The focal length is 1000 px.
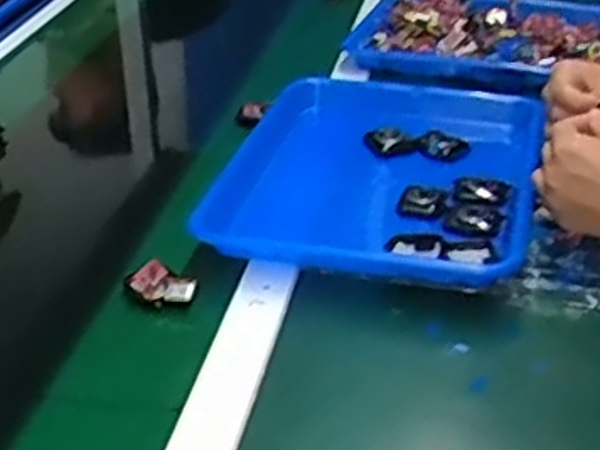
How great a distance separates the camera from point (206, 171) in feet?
3.115

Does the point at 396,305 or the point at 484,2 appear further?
the point at 484,2

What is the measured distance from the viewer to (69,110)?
198.7 cm

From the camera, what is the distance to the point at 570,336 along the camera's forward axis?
70.5 cm

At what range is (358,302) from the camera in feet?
2.393

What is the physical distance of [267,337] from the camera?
676mm

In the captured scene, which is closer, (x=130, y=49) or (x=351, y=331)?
(x=351, y=331)

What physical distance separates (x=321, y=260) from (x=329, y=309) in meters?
0.039

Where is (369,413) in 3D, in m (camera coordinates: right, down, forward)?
(0.043, 0.115, 0.607)

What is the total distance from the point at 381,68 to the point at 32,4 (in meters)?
0.536

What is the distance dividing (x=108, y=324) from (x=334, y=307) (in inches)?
6.49

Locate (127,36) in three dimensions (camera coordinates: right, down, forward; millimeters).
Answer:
(-287, -313, 1687)

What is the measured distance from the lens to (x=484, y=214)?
0.796 m

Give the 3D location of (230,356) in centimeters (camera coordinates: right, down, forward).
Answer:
(-4.7, 8.8, 66.5)

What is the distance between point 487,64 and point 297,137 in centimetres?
25.9

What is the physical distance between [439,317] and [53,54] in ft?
4.850

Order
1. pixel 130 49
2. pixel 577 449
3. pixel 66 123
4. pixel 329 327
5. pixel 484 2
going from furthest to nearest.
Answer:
1. pixel 66 123
2. pixel 130 49
3. pixel 484 2
4. pixel 329 327
5. pixel 577 449

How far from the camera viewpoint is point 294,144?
936 millimetres

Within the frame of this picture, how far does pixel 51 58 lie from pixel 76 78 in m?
0.112

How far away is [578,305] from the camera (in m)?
0.724

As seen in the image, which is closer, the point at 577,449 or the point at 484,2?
the point at 577,449

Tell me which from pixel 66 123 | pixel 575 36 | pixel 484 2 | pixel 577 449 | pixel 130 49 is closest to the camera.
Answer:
pixel 577 449

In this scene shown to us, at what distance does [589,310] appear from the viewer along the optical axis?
71.6 cm
